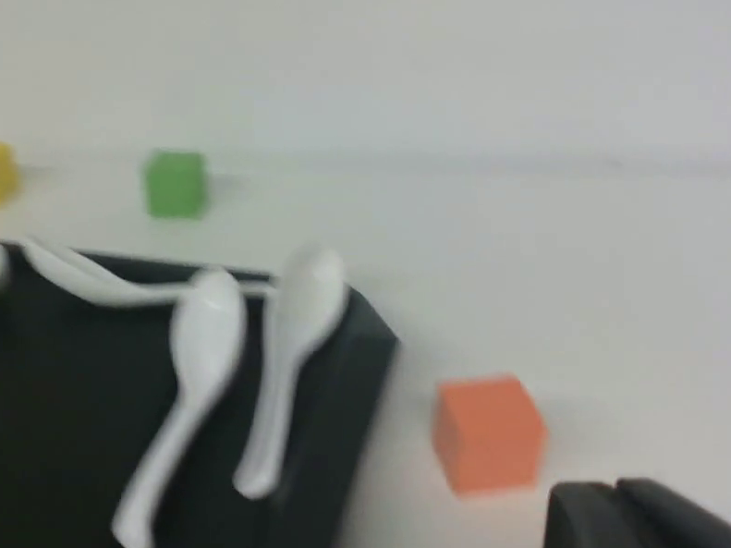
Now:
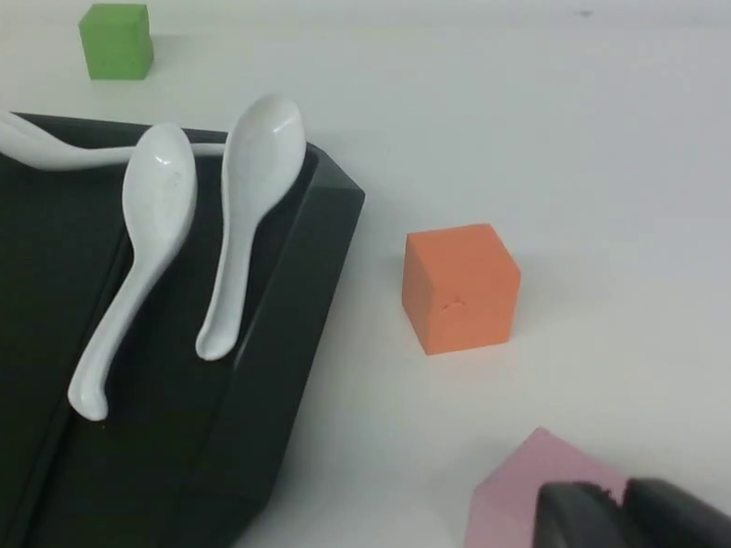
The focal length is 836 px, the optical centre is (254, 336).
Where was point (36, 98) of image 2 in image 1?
[97, 232]
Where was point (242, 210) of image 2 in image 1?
[285, 352]
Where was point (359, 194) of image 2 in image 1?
[393, 340]
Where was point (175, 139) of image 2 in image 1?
[224, 283]
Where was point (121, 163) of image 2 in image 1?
[174, 302]
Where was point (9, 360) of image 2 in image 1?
[63, 490]
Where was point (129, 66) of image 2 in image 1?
[185, 207]
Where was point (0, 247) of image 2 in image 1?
[59, 378]
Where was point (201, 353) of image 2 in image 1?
[239, 490]
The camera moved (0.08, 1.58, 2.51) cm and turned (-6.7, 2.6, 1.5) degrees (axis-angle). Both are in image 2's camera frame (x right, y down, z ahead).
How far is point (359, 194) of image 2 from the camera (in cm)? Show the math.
Same point in image 1: (393, 340)
Lens distortion: small
With the camera's turn undone = (393, 340) rotated by (6.7, -2.6, -1.5) degrees = (354, 239)
Disparity in y = 239 - 194 = 45 px
Pixels from centre = 239 - 336 = -97 px
Depth = (focal length · move down - pixels from centre · move ahead) / disparity = (836 · 1.58 - (-97) · 2.51) / 45 = (1320.88 - (-243.47)) / 45 = 1564.35 / 45 = 34.8 cm
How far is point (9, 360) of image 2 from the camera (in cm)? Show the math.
Same point in image 1: (63, 490)
Lens distortion: small
With the camera's turn undone = (63, 490) rotated by (6.7, -2.6, -1.5) degrees = (29, 397)
Disparity in y = 397 - 360 = 37 px
Pixels from centre = 397 - 336 = 61 px
Depth = (focal length · move down - pixels from centre · move ahead) / disparity = (836 · 1.58 - 61 · 2.51) / 37 = (1320.88 - 153.11) / 37 = 1167.77 / 37 = 31.6 cm
